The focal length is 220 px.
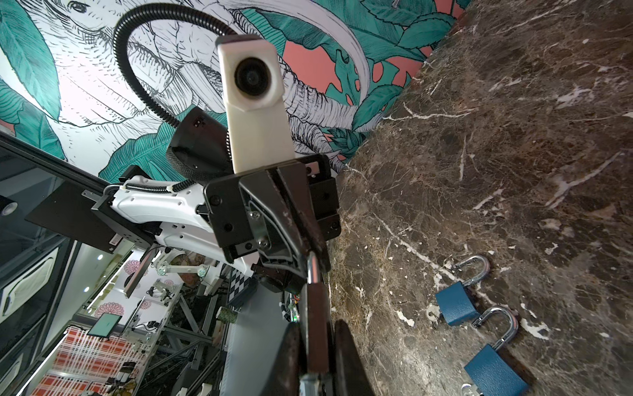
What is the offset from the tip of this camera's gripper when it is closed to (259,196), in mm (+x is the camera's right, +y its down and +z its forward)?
(-32, -55, 42)

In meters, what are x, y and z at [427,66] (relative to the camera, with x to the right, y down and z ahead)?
(0.292, -0.336, 0.573)

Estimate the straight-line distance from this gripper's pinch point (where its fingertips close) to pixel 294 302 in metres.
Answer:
0.483

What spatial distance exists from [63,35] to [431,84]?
0.850 m

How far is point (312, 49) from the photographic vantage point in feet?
1.932

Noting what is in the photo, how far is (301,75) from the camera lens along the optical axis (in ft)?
2.010

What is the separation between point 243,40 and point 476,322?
320mm

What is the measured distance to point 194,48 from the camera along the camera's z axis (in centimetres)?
55.1

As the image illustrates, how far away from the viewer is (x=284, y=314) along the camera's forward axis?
0.552 meters

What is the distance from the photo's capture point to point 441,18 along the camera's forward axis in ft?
1.957

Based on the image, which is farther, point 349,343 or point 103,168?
point 103,168

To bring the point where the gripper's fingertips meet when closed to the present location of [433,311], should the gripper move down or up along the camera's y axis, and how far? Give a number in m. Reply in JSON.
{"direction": "down", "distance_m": 0.074}

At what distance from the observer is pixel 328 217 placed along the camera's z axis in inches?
7.34

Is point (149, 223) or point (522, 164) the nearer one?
point (522, 164)

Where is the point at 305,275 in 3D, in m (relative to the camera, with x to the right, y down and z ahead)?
(-0.005, 0.033, 0.112)

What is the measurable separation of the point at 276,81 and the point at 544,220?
0.298 meters

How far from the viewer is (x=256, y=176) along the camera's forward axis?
5.93 inches

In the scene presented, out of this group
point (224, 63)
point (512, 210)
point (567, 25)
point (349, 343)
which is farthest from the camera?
point (567, 25)

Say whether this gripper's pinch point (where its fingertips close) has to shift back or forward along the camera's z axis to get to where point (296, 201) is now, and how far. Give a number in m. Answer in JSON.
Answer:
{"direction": "forward", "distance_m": 0.038}

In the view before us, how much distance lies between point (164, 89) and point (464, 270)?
747 millimetres

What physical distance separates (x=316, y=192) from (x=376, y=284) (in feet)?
0.849

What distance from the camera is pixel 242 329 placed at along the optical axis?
2.445 ft

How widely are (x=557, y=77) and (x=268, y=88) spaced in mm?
394

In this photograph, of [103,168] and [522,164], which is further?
[103,168]

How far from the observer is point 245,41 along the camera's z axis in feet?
0.420

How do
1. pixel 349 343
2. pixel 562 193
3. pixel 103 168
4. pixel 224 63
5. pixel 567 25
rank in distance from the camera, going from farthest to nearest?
pixel 103 168 → pixel 567 25 → pixel 562 193 → pixel 224 63 → pixel 349 343

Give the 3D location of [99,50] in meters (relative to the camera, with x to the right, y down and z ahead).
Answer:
(-0.509, -0.344, 0.526)
